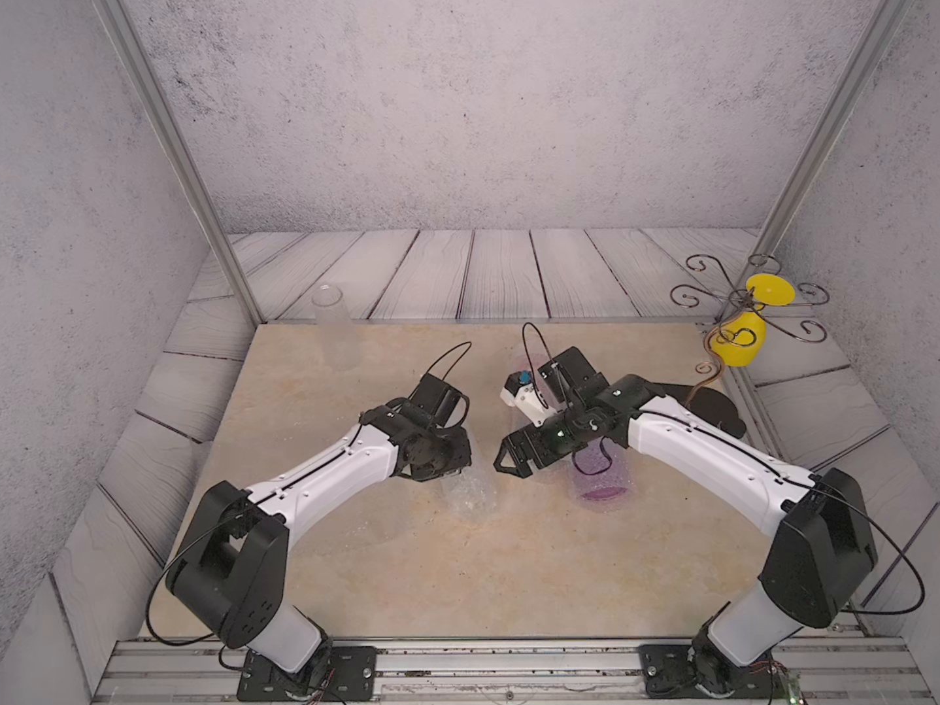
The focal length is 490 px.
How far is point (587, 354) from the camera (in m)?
1.18
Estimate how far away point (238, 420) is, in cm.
105.4
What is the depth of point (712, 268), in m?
1.17
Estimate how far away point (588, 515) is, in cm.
90.6
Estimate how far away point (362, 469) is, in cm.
55.4
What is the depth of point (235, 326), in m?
1.20
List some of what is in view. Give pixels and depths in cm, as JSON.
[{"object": "clear glass vase", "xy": [333, 318], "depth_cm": 102.4}, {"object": "yellow plastic wine glass", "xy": [737, 343], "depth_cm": 74.7}, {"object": "black wire glass stand", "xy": [741, 312], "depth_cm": 83.3}]
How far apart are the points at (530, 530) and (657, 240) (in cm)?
68.5
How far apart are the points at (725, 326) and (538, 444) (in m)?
0.42
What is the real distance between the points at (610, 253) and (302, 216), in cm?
68.8
